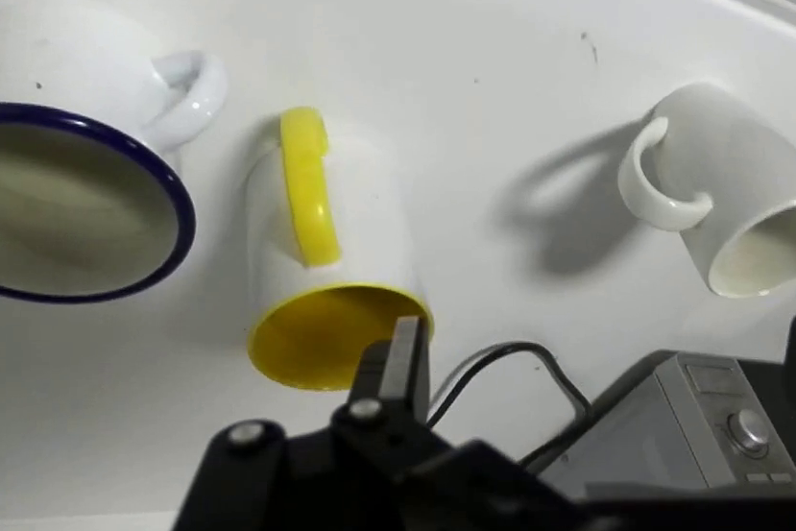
**Question:** To place the plain white cup at (x=753, y=205) at the yellow-handled cup at (x=330, y=246), which direction across the image would it travel, left or right?
1) right 2) left
**Answer:** 2) left

**Question:** I need to know whether the yellow-handled cup at (x=330, y=246) is too wide for fingers that open to 9.3 cm. Is it?
1) No 2) Yes
**Answer:** 1) No

**Question:** For the plain white cup at (x=753, y=205) to reach the location of the yellow handle at (x=304, y=138), what distances along the camera's left/right, up/down and forward/back are needed?
1) right: 18.7 cm; up: 2.5 cm; back: 2.2 cm 2) right: 18.7 cm; down: 2.5 cm; back: 2.2 cm 3) left: 18.7 cm; up: 2.5 cm; back: 2.2 cm 4) left: 18.7 cm; down: 2.5 cm; back: 2.2 cm
**Answer:** 3) left: 18.7 cm; up: 2.5 cm; back: 2.2 cm

**Question:** Horizontally, relative to the yellow-handled cup at (x=330, y=246), is the white enamel mug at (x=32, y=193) left or right in the picture?
1) left 2) right
**Answer:** 1) left

**Question:** To get to the yellow-handled cup at (x=330, y=246), what vertical direction in the photo does the yellow handle need to move in?
1) up 2) down
**Answer:** 2) down

